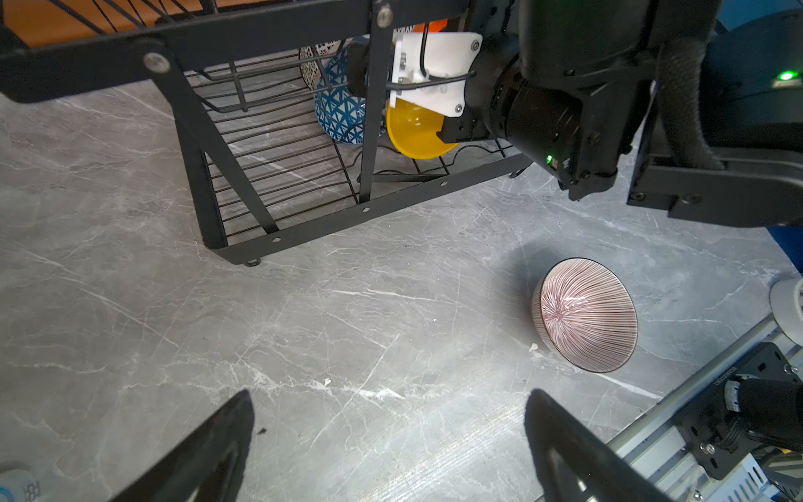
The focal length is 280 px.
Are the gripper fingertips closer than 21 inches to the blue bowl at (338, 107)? yes
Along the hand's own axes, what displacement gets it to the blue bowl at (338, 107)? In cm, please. left 6.3 centimeters, then up 7.6 centimeters, then forward 29.1 centimeters
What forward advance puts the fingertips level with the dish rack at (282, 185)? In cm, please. approximately 28.6 centimeters
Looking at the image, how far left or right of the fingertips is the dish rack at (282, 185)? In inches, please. left 5.5 inches
